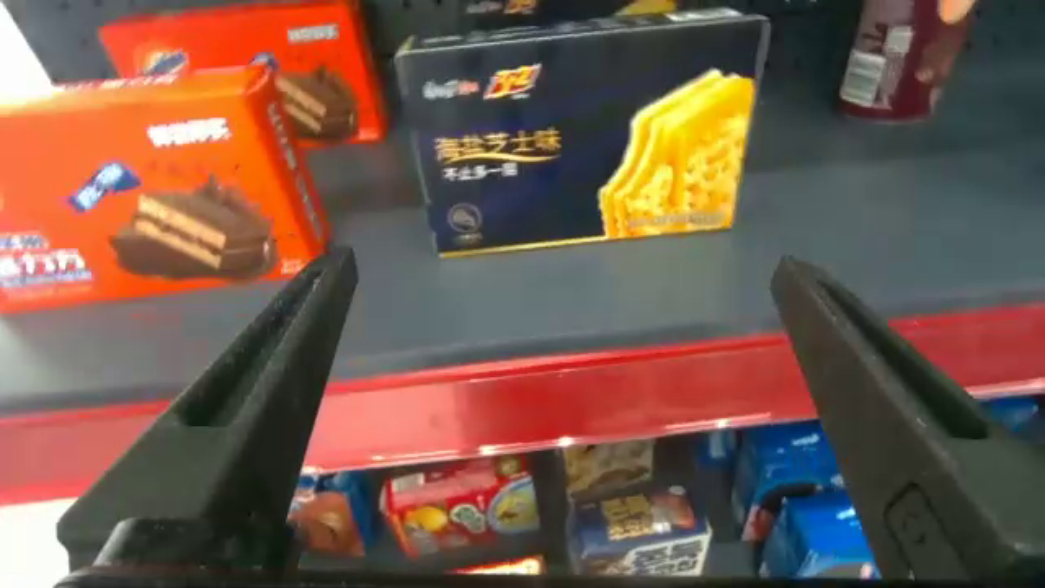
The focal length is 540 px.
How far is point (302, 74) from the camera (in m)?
0.392
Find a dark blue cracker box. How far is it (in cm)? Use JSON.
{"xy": [640, 531], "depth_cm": 42.8}
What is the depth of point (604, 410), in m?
0.240
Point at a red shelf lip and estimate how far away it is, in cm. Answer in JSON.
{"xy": [552, 400], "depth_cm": 23.6}
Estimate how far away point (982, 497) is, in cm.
6.7
